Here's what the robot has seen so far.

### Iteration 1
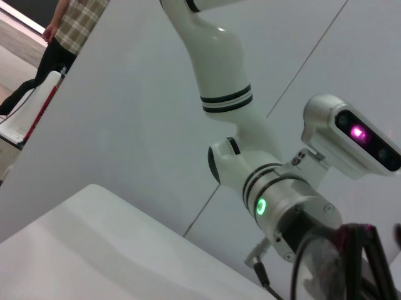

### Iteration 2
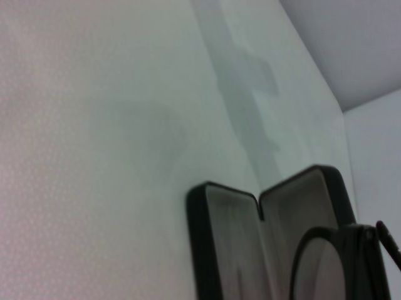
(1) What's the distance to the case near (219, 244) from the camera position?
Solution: I'd say 24.0 centimeters.
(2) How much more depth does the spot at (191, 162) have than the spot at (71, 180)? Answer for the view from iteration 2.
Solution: The spot at (191, 162) is farther by 8.5 centimeters.
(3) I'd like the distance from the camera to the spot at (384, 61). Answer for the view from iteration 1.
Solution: The spot at (384, 61) sits about 70.0 centimeters away.
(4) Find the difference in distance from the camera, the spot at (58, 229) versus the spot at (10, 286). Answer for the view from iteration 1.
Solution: Around 14.4 centimeters, I think.
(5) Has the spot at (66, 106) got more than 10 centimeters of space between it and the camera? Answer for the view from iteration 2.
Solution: yes
